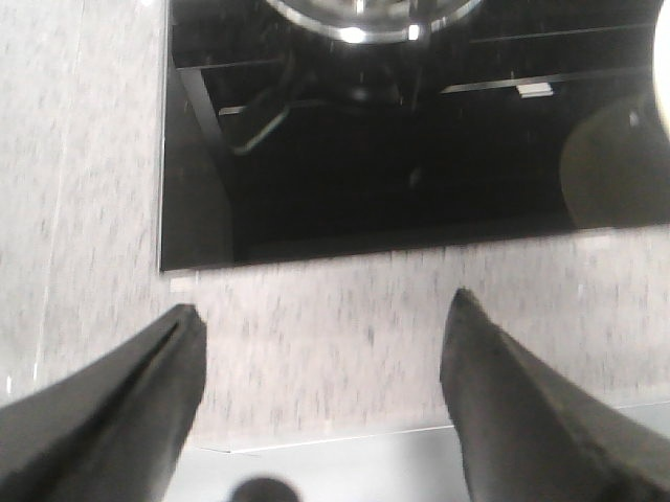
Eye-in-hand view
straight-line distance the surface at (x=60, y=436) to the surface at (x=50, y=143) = 301 mm
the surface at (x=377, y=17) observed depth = 340 mm
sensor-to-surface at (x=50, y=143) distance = 318 mm
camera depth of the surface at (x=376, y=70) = 335 mm
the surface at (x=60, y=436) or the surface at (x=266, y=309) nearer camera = the surface at (x=60, y=436)
